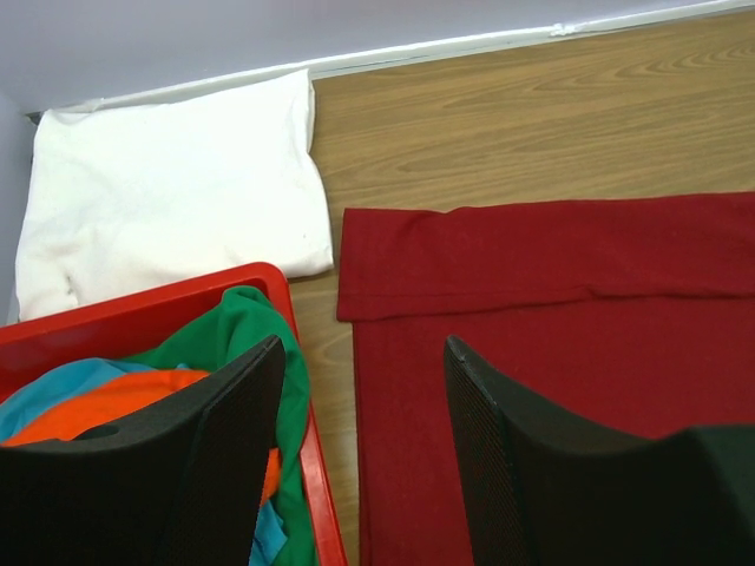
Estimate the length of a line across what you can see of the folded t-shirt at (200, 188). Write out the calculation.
Physical span ≈ 26.1 cm
Edge pixels: (25, 217), (318, 170)
Span in the image = √((318 − 25)² + (217 − 170)²) = 297 px
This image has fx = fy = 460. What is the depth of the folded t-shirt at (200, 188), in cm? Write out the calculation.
Depth = focal length × physical span / span in the image = 460 × 26.1 / 297 = 40.4 cm
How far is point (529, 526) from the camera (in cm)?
6.5
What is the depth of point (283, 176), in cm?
41.7
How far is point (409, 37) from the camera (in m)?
0.518
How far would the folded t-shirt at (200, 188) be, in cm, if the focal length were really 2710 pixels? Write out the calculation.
Depth = focal length × physical span / span in the image = 2710 × 26.1 / 297 = 238.2 cm
